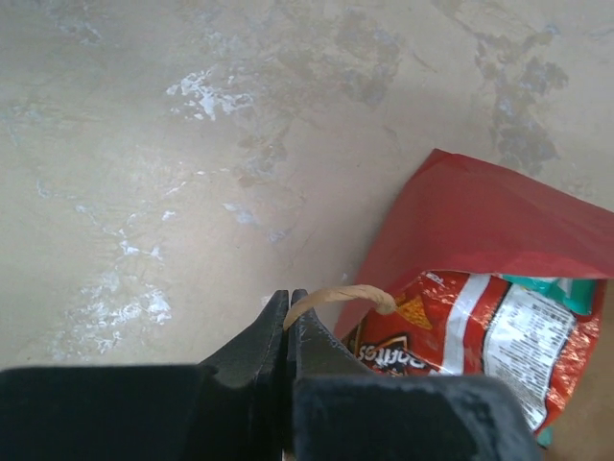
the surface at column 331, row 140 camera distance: 0.382 m.
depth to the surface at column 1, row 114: 0.317 m.
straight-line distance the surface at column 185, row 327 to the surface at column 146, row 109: 0.213 m.
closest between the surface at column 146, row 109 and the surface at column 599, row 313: The surface at column 599, row 313.
